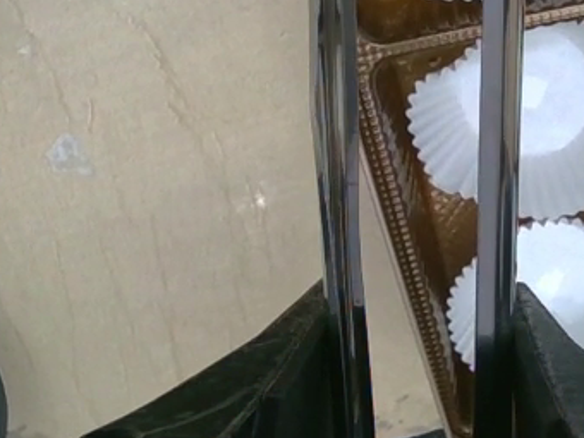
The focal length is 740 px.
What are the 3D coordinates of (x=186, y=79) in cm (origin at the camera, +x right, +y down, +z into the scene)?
(-3.7, -5.1, 28.1)

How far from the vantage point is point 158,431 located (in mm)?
80

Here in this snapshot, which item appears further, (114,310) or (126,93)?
(114,310)

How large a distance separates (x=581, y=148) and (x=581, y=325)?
0.075m

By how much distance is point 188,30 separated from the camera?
0.891 ft

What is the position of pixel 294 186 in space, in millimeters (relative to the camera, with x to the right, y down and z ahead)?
(2, -13, 296)

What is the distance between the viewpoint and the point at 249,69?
0.275 metres

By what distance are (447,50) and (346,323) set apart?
131 millimetres

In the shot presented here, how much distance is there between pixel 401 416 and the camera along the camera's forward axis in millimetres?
348

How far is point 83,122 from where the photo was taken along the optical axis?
29.7cm

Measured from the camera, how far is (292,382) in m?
0.094

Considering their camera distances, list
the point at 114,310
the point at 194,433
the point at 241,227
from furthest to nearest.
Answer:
1. the point at 114,310
2. the point at 241,227
3. the point at 194,433

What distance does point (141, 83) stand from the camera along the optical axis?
0.285 meters

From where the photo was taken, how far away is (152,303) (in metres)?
0.334

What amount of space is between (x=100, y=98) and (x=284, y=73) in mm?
68

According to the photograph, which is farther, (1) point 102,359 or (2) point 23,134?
(1) point 102,359

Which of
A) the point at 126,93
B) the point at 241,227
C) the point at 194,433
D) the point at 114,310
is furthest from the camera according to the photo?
the point at 114,310

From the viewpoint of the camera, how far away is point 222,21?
0.879 feet

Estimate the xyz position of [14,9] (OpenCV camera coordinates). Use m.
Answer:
(-0.093, -0.073, 0.279)

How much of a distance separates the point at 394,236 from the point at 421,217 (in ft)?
0.057

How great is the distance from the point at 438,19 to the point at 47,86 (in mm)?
151

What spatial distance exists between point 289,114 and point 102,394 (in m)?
0.164
